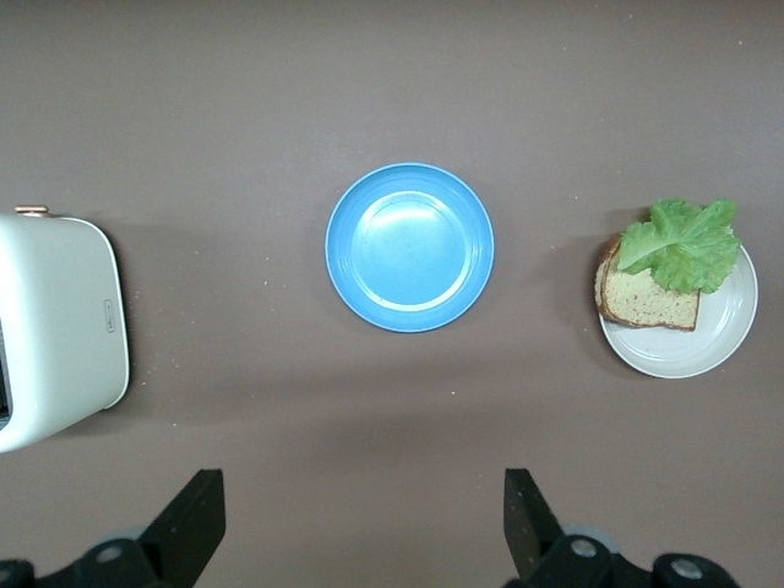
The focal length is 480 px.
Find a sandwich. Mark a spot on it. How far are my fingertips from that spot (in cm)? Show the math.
Where the fingertips would meet: at (366, 478), depth ≈ 16.4 cm
Sandwich: at (668, 260), depth ≈ 55.1 cm
Ahead = object depth − fingertip depth = 55.1 − 16.4 = 38.7 cm
Right of the fingertips ≈ 32.8 cm
Down from the fingertips ≈ -10.8 cm
Straight-line distance = √(ahead² + right² + down²) = √(38.7² + 32.8² + (-10.8)²) = 51.9 cm
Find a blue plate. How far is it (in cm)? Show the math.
Position in the image: (409, 232)
Edge pixels: (409, 163), (409, 331)
Span in the image = 331 − 163 = 168 px
Actual span ≈ 19.9 cm
Depth = focal length × actual span / span in the image = 480 × 19.9 / 168 = 56.9 cm
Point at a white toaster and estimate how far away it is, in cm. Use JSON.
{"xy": [64, 339], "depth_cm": 45.8}
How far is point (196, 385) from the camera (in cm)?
59.1
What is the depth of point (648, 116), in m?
0.577
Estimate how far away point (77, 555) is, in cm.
60.9
